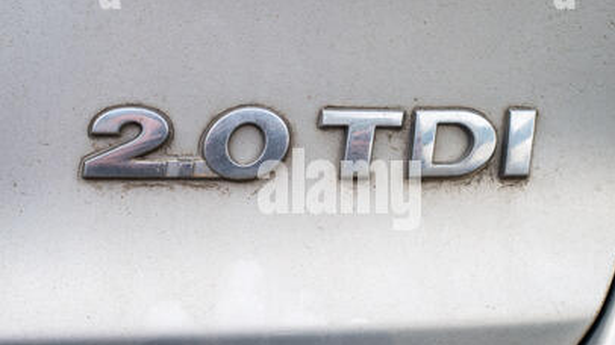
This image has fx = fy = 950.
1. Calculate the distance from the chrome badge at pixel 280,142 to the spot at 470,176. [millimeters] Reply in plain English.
Measured in 3D, the distance from the chrome badge at pixel 280,142 to the spot at 470,176 is 63 millimeters.
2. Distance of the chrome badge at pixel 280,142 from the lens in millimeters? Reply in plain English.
By my estimate, the chrome badge at pixel 280,142 is 302 millimeters from the camera.
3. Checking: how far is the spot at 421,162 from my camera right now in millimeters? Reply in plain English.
The camera sees the spot at 421,162 at a depth of 307 millimeters.
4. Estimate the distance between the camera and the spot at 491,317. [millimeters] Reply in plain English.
From the viewpoint of this photo, the spot at 491,317 is 316 millimeters away.
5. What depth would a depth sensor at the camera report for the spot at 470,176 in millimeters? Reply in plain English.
The camera depth at the spot at 470,176 is 312 millimeters.
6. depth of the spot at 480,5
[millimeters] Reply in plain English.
The camera is separated from the spot at 480,5 by 302 millimeters.
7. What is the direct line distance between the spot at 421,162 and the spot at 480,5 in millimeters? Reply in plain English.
The distance of the spot at 421,162 from the spot at 480,5 is about 53 millimeters.
